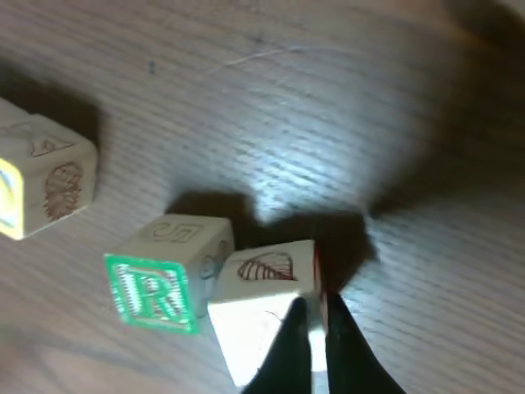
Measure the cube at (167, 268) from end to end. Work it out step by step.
Real size ≈ 3.9 cm
Opposite edges: (162, 328), (172, 215)
Size in the image = √((172 − 162)² + (328 − 215)²) = 113 px
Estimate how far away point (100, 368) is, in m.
0.191
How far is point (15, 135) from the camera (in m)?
0.119
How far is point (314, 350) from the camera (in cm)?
10.0
